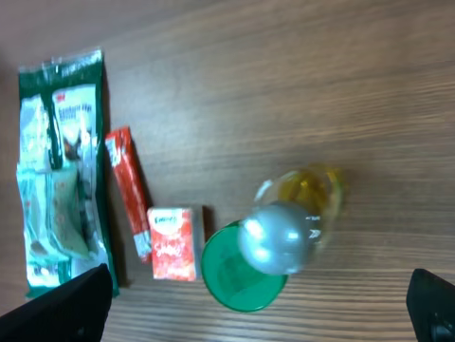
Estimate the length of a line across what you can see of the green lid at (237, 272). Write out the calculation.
True size ≈ 6.3 cm
Edge pixels: (209, 240), (267, 305)
Apparent size = √((267 − 209)² + (305 − 240)²) = 87 px
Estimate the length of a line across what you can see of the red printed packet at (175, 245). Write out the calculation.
True size ≈ 7.2 cm
Edge pixels: (175, 208), (175, 279)
Apparent size = 279 − 208 = 71 px
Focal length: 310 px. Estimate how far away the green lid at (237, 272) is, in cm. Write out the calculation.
Distance from the camera = focal length × true size / apparent size = 310 × 6.3 / 87 = 22.4 cm
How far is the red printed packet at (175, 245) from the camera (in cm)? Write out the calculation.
Distance from the camera = focal length × true size / apparent size = 310 × 7.2 / 71 = 31.4 cm
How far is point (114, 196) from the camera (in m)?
0.366
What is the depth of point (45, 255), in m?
0.349
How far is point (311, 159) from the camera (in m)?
0.290
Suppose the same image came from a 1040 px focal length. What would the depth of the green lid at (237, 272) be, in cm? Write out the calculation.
Distance from the camera = focal length × true size / apparent size = 1040 × 6.3 / 87 = 75.3 cm
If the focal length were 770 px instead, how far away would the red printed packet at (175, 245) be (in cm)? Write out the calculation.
Distance from the camera = focal length × true size / apparent size = 770 × 7.2 / 71 = 78.1 cm
